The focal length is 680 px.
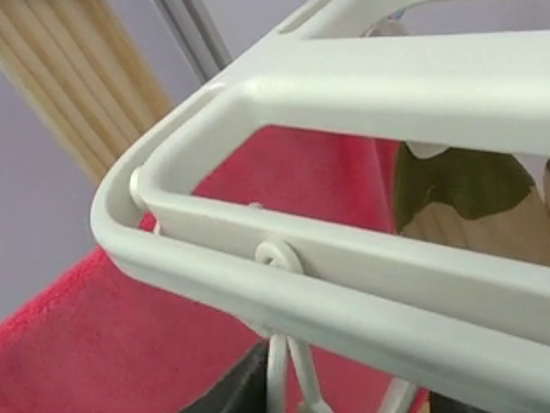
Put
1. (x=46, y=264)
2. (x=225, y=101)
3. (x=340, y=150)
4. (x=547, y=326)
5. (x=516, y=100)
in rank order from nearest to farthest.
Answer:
(x=547, y=326), (x=516, y=100), (x=225, y=101), (x=340, y=150), (x=46, y=264)

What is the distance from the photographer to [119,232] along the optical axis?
0.498 ft

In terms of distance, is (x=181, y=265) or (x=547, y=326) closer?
(x=547, y=326)

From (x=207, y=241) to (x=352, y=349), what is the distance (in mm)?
46

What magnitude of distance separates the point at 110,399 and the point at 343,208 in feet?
0.510

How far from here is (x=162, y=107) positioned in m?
0.311

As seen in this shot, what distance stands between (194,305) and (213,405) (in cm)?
23.1

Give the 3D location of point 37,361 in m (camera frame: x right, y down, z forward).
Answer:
(-0.098, 0.065, 0.291)

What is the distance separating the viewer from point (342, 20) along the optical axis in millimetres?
197

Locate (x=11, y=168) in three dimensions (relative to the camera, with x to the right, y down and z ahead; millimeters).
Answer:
(-224, -31, 617)

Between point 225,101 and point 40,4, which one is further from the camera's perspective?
point 40,4

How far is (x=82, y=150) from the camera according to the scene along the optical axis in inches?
11.54

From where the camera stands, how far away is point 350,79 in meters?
0.152

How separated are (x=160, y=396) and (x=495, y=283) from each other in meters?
0.271

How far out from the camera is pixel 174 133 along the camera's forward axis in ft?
0.579

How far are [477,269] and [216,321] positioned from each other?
259 millimetres

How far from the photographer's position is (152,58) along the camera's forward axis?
692mm

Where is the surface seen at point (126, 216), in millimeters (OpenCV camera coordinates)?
(-33, 3, 161)

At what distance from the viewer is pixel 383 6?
203 mm

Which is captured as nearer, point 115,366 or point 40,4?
point 40,4

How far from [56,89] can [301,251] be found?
7.23 inches

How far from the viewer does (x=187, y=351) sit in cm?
34.0

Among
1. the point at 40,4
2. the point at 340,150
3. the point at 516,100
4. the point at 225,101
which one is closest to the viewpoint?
the point at 516,100
